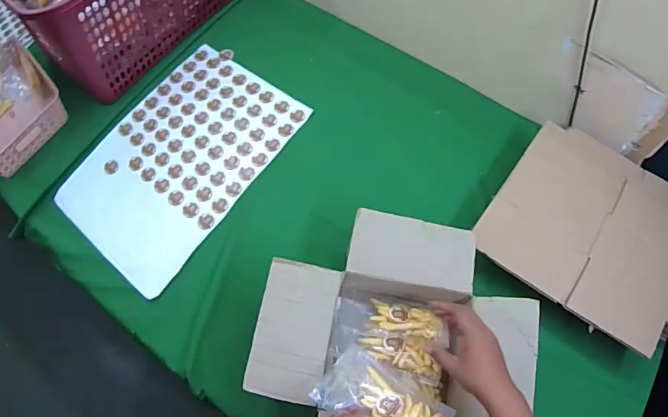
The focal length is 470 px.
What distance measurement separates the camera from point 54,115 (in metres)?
0.82

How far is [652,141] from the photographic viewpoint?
0.76 meters

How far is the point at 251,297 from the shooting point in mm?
764

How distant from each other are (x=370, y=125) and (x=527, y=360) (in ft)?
1.70

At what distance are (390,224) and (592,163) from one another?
1.380 ft

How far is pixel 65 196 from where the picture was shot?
2.680ft

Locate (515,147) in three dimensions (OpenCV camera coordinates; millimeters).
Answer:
(358, -115, 873)

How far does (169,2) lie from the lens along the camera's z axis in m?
0.81

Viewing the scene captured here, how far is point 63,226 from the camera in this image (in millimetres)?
799

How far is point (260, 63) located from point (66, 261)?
567 millimetres

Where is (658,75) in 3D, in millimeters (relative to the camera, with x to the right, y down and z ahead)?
(556, -209, 639)

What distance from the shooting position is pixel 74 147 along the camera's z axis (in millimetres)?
851

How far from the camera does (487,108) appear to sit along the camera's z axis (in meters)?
0.90

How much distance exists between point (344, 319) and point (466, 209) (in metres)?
0.30

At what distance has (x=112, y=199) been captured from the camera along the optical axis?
82.1cm

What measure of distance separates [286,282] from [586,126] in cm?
64.9

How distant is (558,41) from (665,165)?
361 millimetres

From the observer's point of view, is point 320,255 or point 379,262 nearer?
point 379,262

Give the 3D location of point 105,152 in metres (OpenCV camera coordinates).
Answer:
(-0.459, -0.093, 0.856)
